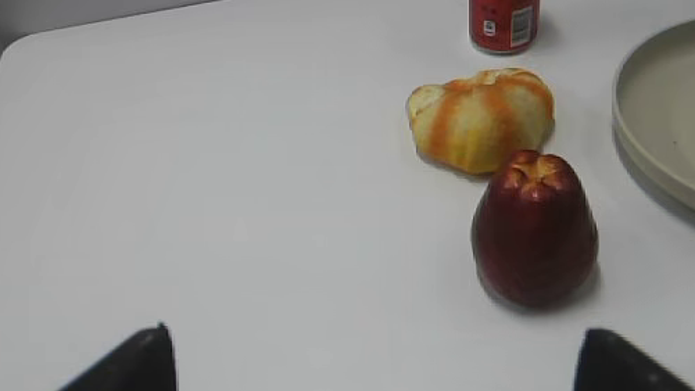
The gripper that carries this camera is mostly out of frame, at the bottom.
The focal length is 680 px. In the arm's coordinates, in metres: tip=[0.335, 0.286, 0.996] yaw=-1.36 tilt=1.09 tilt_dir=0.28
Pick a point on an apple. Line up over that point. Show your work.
Apple: pixel (533, 233)
Spot straight below the gripper: below the image
Error right in the image ≈ 0.064 m
Error up in the image ≈ 0.159 m
Image right, in the arm's axes = (cos(yaw), sin(yaw)) = (cos(-1.36), sin(-1.36)) = (0.209, -0.978)
Image up, in the arm's axes = (-sin(yaw), cos(yaw)) = (0.978, 0.209)
Move = error right × image right + error up × image up = 0.064 × (0.209, -0.978) + 0.159 × (0.978, 0.209) = (0.169, -0.029) m
Goal = tip + move = (0.335, 0.286) + (0.169, -0.029) = (0.504, 0.257) m
Length of the move = √(0.169² + (-0.029)²) = 0.171 m
Lined up before the move (within 0.02 m)? 0.171 ≥ 0.02, so no
